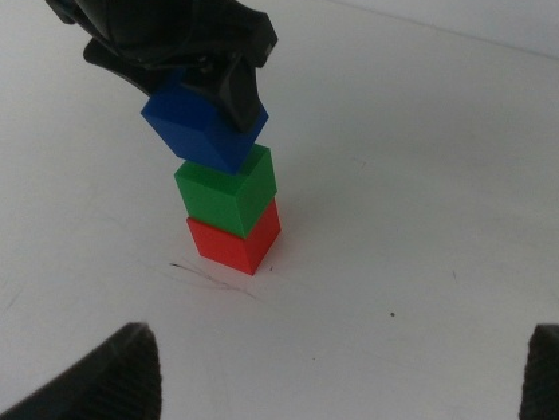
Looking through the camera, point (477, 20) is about 0.63 metres away.
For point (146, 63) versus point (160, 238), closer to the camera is point (146, 63).
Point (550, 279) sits 0.46 metres from the camera.
